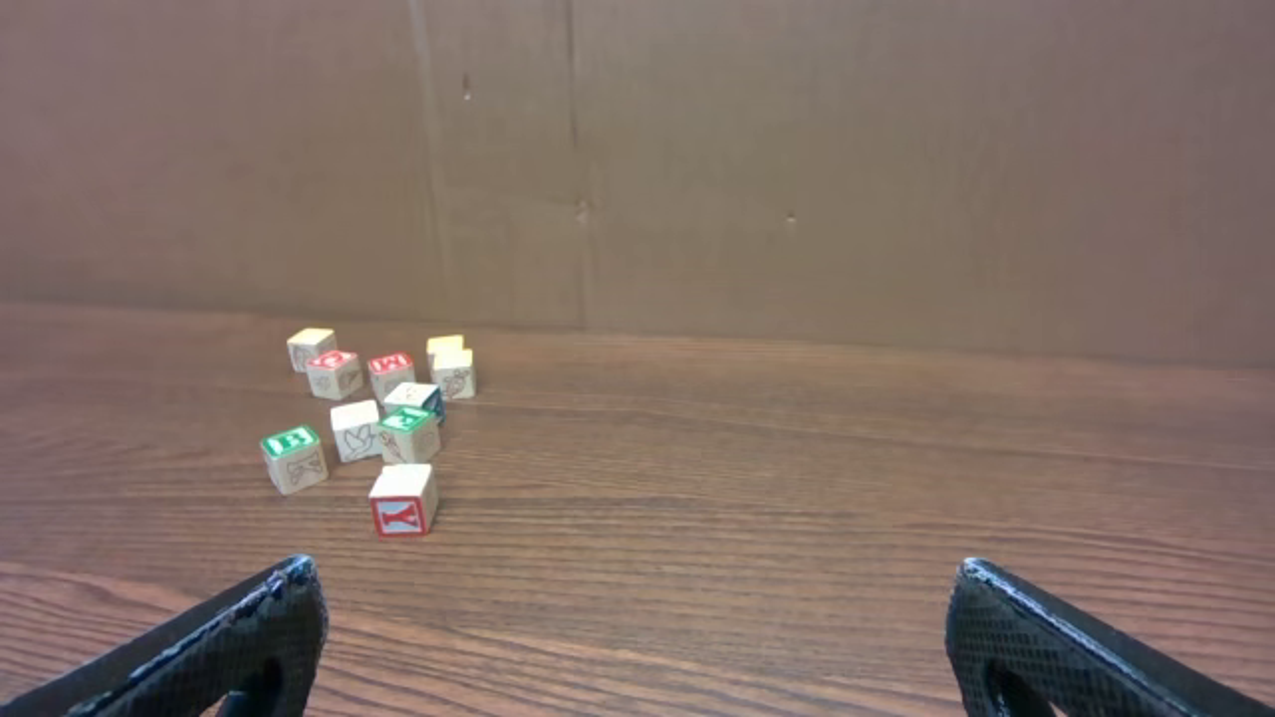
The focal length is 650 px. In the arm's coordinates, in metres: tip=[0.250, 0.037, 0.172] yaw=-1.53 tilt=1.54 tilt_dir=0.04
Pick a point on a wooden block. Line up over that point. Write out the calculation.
Wooden block: at (355, 417)
Going straight down, the gripper lands: below the image
Error right in the image ≈ -0.196 m
Error up in the image ≈ 0.313 m
Image right, in the arm's axes = (cos(yaw), sin(yaw)) = (cos(-1.53), sin(-1.53)) = (0.041, -0.999)
Image up, in the arm's axes = (-sin(yaw), cos(yaw)) = (0.999, 0.041)
Move = error right · image right + error up · image up = -0.196 · (0.041, -0.999) + 0.313 · (0.999, 0.041) = (0.305, 0.209) m
New position = tip + move = (0.250, 0.037) + (0.305, 0.209) = (0.555, 0.246) m
Length of the move = √(0.305² + 0.209²) = 0.370 m
Lined up to begin with (within 0.02 m)? 0.370 ≥ 0.02, so no
